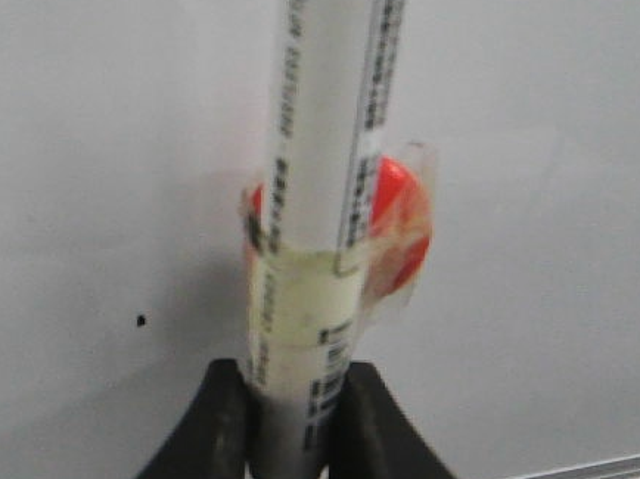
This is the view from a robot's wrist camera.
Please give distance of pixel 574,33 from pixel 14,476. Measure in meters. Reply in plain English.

The Euclidean distance from pixel 574,33 to pixel 14,476 measures 0.130 meters.

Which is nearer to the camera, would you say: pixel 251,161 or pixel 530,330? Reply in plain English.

Depth-wise, of pixel 251,161 and pixel 530,330, the nearer is pixel 251,161.

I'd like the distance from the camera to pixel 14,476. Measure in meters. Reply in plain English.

Looking through the camera, pixel 14,476 is about 0.137 meters away.

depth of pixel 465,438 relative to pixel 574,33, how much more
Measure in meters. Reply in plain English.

The depth gap between pixel 574,33 and the farther pixel 465,438 is 0.047 meters.

